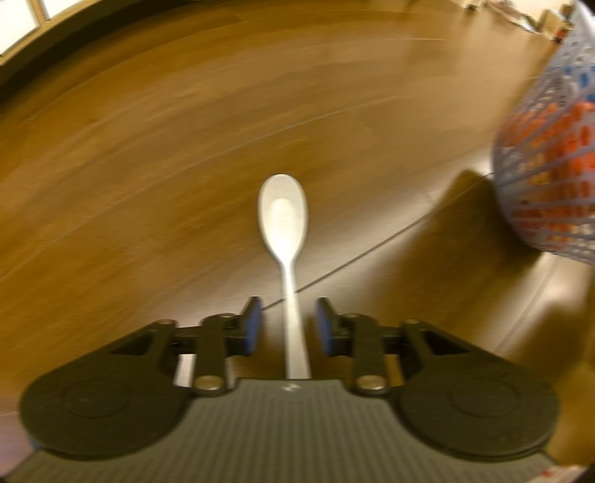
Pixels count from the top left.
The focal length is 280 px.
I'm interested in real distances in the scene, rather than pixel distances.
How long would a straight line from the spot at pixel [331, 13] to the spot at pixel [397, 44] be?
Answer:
0.142 m.
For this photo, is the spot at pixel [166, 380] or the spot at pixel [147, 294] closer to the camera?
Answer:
The spot at pixel [166, 380].
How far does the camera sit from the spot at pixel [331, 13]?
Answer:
0.371 m.
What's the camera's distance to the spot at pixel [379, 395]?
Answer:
0.060 m.
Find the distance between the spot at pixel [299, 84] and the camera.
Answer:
0.263 m.
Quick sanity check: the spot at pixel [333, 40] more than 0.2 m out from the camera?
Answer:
Yes.
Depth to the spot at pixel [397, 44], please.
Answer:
0.346 m.
